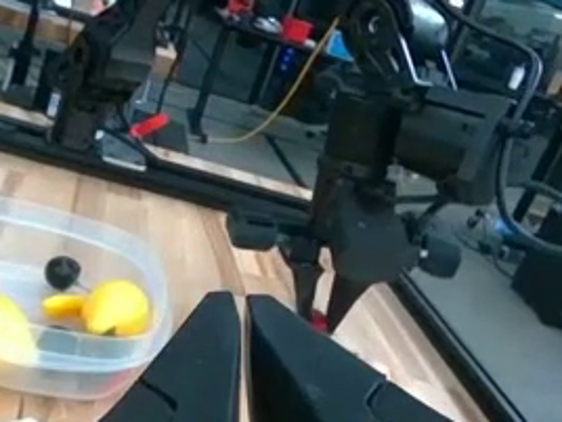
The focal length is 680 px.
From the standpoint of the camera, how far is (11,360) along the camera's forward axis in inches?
14.07

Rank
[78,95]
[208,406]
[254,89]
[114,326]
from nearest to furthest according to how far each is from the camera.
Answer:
1. [208,406]
2. [114,326]
3. [78,95]
4. [254,89]

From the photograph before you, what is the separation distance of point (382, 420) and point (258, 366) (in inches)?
1.01

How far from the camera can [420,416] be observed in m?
0.07

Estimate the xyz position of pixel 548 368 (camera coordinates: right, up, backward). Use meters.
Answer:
(1.077, -0.643, -2.958)

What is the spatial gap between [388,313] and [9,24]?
49.12 inches

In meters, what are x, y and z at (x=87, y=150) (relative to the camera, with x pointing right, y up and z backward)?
(-0.221, 0.069, -0.756)

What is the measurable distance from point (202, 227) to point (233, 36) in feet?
11.41

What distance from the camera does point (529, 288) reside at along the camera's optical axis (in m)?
3.60

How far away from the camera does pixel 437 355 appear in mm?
647

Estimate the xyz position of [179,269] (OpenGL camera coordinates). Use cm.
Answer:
(-9.3, -5.3, -61.3)

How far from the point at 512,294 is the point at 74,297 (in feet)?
11.37

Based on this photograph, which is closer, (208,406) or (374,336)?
(208,406)

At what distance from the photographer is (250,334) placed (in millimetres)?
93

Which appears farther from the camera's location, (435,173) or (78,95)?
(78,95)

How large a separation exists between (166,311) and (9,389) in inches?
4.54

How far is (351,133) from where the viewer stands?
0.51 m

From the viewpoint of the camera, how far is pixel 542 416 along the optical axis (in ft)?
8.32

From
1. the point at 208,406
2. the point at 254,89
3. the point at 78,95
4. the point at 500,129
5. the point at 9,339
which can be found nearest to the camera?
the point at 208,406

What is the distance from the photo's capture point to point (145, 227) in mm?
672

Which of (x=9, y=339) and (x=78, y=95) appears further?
(x=78, y=95)

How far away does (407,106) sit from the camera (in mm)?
493

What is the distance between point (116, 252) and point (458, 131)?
0.25m
